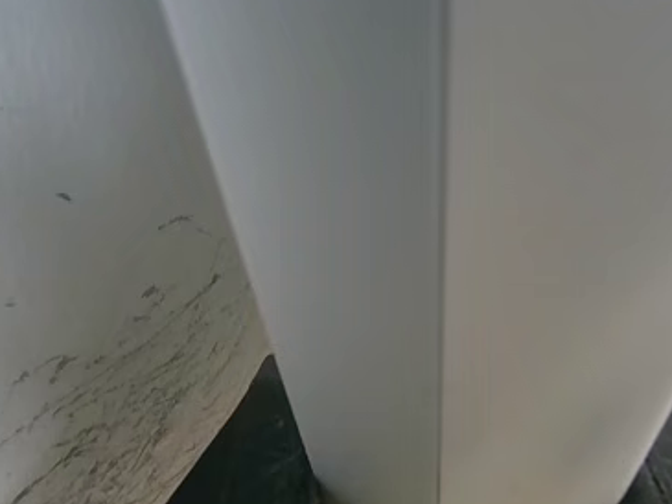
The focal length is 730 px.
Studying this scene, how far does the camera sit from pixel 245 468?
65mm

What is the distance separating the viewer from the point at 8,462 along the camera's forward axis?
3.22 inches

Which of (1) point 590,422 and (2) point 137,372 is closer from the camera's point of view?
(1) point 590,422

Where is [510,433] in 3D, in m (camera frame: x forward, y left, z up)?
(0.056, -0.014, -0.014)

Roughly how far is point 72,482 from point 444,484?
0.054m

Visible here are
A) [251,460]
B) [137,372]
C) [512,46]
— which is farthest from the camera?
[137,372]

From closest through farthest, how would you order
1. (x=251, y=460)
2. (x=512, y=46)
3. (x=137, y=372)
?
(x=512, y=46) < (x=251, y=460) < (x=137, y=372)

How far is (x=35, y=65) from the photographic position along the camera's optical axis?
0.072 meters

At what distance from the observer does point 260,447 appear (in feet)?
0.219

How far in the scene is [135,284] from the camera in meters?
0.090

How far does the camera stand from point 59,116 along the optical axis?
0.075 metres

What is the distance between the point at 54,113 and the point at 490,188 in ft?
0.154

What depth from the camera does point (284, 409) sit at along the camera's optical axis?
69 millimetres

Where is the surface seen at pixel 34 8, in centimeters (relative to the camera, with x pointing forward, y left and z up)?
(7.0, 2.8, 2.3)

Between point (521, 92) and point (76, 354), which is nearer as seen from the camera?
point (521, 92)

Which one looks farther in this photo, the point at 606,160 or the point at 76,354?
the point at 76,354

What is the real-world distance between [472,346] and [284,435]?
24 mm

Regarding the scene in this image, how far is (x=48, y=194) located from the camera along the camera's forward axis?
7.6 centimetres

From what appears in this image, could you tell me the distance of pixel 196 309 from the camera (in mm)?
103

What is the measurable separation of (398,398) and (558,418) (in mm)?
13

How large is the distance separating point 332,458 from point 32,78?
1.80 inches

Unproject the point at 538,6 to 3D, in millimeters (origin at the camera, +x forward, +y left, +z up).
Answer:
(41, -11, 14)
